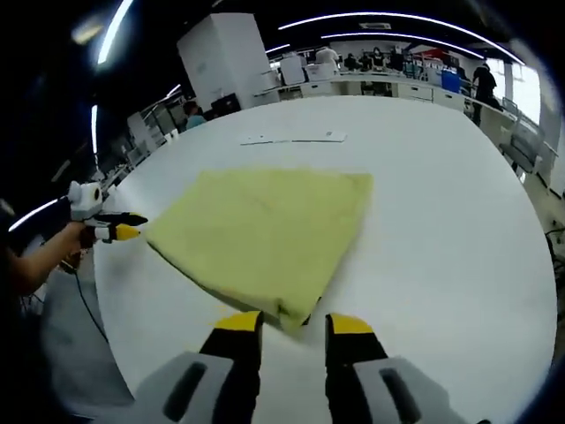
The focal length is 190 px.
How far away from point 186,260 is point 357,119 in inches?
20.86

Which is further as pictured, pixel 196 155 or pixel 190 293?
pixel 196 155

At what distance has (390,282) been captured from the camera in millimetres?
146

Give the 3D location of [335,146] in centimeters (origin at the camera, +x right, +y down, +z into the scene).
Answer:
(9.2, -16.5, 34.4)

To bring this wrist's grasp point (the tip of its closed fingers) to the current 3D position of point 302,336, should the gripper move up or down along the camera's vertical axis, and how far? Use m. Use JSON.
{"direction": "down", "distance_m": 0.035}

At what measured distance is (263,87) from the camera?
196.2 cm

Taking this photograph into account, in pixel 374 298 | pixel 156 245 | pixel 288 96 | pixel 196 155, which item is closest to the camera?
pixel 374 298

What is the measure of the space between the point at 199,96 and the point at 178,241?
3.15 m

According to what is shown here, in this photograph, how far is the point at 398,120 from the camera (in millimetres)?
401

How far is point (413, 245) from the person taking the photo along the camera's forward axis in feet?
0.53

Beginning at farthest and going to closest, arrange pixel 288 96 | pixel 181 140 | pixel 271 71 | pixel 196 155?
pixel 288 96 > pixel 271 71 > pixel 181 140 > pixel 196 155

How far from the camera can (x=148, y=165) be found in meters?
0.93

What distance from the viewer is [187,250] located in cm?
23.8

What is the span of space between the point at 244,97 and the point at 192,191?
2.52 m

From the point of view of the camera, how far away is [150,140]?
13.768ft

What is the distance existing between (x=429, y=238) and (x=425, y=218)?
3.0cm

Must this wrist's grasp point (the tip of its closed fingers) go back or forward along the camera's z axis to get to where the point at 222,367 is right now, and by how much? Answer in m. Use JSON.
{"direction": "back", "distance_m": 0.073}

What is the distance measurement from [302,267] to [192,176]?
0.43 m

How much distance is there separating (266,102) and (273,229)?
9.455 ft

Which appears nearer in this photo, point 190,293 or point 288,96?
point 190,293

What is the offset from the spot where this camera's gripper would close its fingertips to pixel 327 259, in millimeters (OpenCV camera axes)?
(24, -25, 46)

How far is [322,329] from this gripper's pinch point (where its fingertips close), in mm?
34

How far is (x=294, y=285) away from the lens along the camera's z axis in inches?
6.42

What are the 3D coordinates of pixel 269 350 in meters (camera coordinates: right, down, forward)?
(-0.018, 0.104, 0.132)

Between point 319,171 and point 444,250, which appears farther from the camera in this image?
point 319,171

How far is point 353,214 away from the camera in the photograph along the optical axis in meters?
0.20

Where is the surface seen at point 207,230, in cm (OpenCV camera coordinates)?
(-12.1, 0.5, 25.1)
